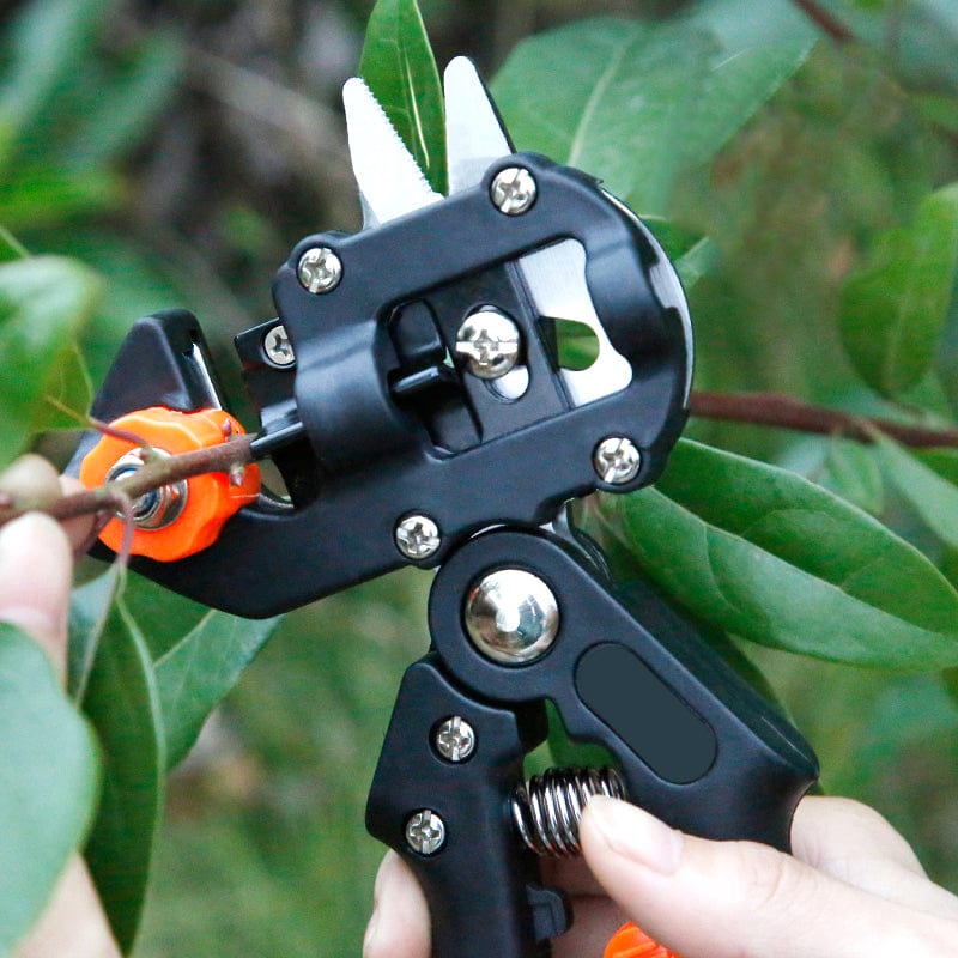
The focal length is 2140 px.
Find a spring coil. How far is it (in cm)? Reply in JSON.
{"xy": [559, 807], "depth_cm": 39.4}
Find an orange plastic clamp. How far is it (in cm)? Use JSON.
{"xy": [176, 507], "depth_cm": 39.3}
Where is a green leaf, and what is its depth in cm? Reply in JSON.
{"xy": [126, 771], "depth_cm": 36.1}
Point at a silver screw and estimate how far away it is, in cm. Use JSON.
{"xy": [511, 616], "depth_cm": 38.8}
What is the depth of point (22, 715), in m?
0.334
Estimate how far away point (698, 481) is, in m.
0.433
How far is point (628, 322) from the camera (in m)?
0.368
